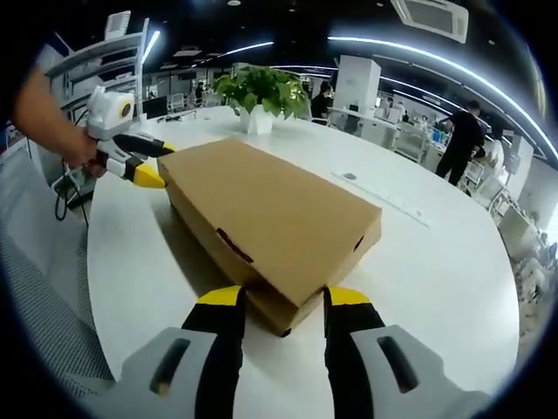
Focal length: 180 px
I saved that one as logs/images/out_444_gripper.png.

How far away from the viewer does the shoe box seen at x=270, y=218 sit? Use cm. 14.4
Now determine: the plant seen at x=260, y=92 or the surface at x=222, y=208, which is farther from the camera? plant seen at x=260, y=92
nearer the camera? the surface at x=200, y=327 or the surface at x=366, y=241 surface at x=200, y=327
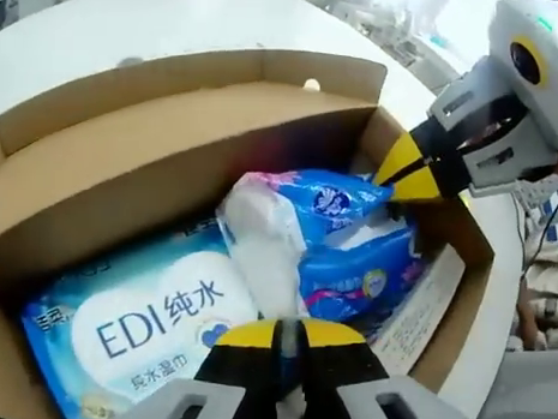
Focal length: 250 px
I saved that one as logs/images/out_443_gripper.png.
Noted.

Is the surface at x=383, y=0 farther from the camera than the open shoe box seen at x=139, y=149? Yes
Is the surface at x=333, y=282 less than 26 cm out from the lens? Yes
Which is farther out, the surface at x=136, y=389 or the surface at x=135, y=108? surface at x=135, y=108
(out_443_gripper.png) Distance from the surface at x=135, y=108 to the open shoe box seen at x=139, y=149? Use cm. 11.2
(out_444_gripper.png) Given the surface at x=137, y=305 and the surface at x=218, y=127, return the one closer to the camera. surface at x=137, y=305
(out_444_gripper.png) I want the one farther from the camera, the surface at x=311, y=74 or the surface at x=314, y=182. surface at x=311, y=74
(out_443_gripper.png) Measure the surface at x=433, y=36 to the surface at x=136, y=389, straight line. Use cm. 460.0
